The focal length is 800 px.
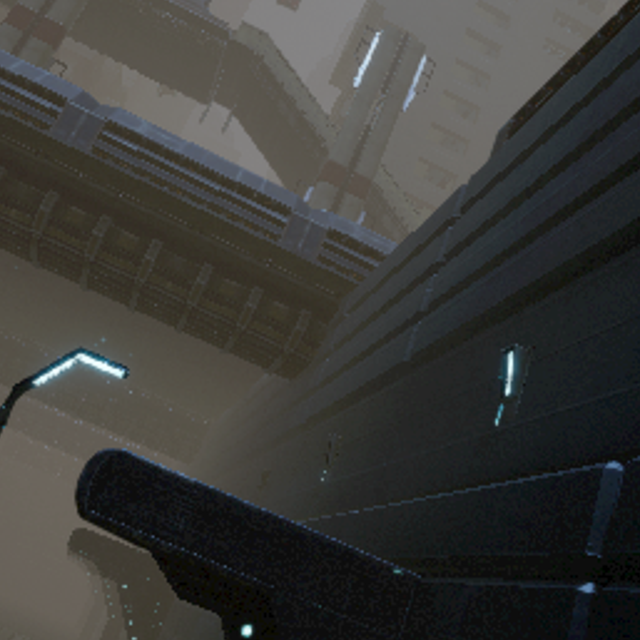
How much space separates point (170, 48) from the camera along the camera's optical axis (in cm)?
3709

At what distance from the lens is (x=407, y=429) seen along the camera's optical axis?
460 inches

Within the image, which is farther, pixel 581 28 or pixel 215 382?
pixel 581 28

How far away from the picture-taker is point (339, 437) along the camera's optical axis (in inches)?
588

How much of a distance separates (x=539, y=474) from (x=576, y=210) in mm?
3126

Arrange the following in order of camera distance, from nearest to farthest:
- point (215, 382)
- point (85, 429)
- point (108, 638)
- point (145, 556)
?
1. point (145, 556)
2. point (215, 382)
3. point (108, 638)
4. point (85, 429)

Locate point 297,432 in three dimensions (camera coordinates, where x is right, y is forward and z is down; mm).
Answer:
(-521, 18667, 2573)

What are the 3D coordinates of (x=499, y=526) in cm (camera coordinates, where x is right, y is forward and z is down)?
(164, 737, 188)

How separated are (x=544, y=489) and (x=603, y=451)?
1.98ft

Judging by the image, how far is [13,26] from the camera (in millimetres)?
30985

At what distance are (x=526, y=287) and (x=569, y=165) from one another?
5.93 feet

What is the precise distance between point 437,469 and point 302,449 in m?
8.20

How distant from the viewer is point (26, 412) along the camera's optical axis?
5091cm

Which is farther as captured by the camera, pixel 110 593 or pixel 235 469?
pixel 110 593

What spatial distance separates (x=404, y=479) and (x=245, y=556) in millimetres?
3488

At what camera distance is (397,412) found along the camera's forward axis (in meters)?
12.5

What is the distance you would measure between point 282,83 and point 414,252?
2369 centimetres

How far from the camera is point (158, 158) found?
19.2m

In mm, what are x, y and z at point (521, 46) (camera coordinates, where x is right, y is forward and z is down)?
(14969, 58364, -20413)

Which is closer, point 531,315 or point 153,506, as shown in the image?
point 153,506

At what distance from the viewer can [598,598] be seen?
5796 millimetres

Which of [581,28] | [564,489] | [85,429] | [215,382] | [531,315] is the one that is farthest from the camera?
[581,28]

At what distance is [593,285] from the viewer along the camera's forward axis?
26.7 ft
